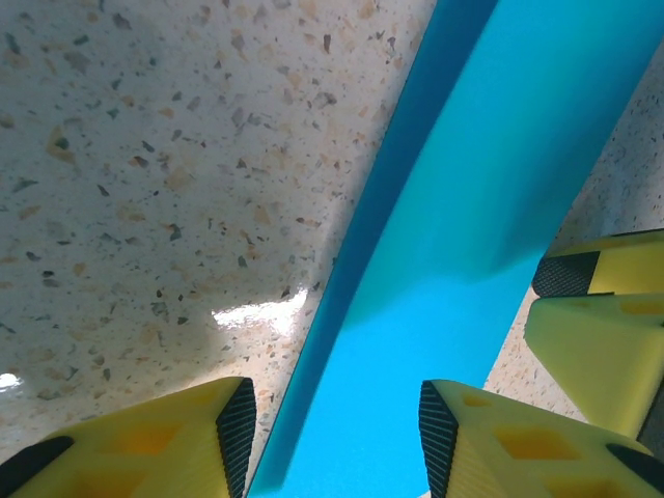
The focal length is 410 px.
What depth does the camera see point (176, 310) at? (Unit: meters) approximately 0.092 m
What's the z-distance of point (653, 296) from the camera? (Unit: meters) approximately 0.107 m
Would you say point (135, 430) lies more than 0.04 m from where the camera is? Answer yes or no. yes
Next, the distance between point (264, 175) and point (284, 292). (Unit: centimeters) approximately 3.1 cm
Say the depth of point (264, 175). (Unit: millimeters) approximately 91 mm
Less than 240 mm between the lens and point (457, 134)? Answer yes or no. yes
